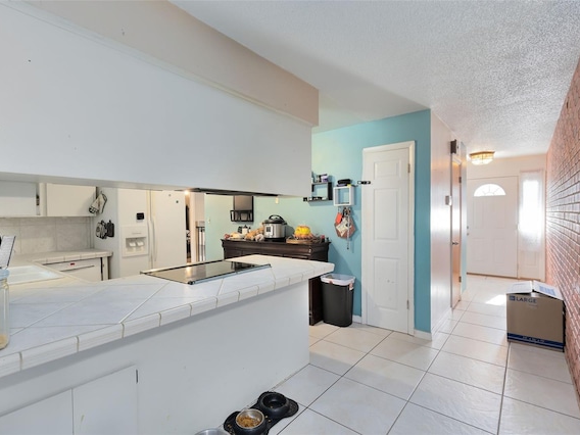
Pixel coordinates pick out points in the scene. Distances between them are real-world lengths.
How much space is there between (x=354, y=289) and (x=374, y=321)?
0.41m

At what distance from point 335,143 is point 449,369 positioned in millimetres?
2681

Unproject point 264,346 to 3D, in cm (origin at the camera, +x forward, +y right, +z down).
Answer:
(221, -18, 92)

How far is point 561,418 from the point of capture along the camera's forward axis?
2.08m

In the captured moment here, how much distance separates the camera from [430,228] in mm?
3322

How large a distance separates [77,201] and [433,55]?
394 cm

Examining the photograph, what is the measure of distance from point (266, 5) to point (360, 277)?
118 inches

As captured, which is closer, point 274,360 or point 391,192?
point 274,360

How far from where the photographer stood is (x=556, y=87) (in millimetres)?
2806

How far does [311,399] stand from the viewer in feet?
7.16

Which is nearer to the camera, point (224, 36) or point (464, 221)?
point (224, 36)

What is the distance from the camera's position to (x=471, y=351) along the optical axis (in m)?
3.05

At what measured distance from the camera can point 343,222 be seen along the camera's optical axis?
3838 millimetres

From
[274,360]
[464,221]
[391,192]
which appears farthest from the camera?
[464,221]

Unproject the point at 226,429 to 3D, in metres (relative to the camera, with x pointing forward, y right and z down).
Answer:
(1.82, -0.38, 1.25)

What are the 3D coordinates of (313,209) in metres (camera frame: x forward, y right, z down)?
(4.11, 0.31, -0.10)

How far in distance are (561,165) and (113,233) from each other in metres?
5.16

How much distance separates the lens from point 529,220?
6033mm

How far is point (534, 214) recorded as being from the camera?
5.98 metres

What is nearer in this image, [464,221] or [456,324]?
[456,324]

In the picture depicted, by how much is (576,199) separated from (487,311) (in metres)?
2.35

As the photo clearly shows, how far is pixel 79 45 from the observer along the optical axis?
1.32 meters

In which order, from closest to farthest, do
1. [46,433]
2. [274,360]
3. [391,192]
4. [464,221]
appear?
[46,433] → [274,360] → [391,192] → [464,221]
